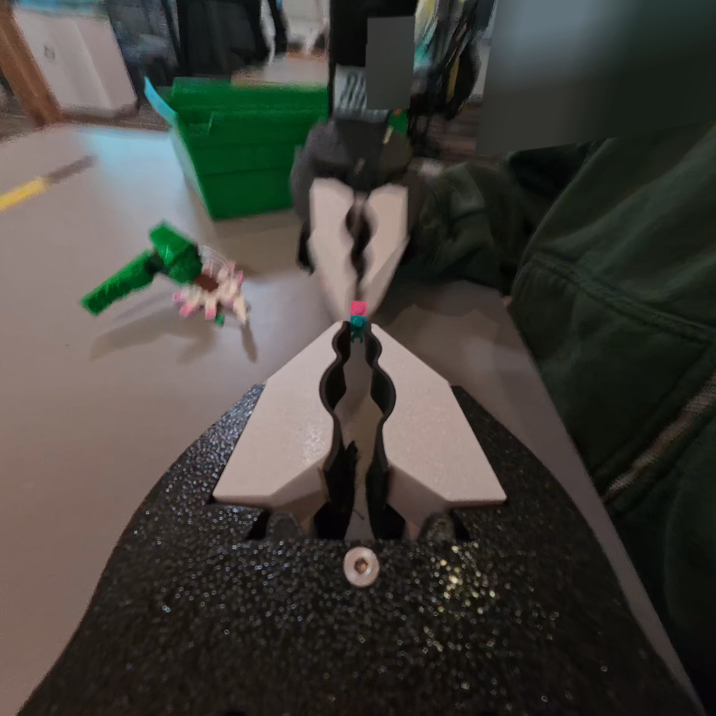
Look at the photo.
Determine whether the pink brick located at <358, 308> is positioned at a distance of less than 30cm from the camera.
Yes.
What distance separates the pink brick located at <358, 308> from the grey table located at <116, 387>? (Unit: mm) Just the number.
181
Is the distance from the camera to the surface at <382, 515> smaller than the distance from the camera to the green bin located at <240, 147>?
Yes.
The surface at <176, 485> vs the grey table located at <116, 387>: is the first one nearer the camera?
Yes.
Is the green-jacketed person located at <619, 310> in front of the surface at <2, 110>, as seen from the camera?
Yes.
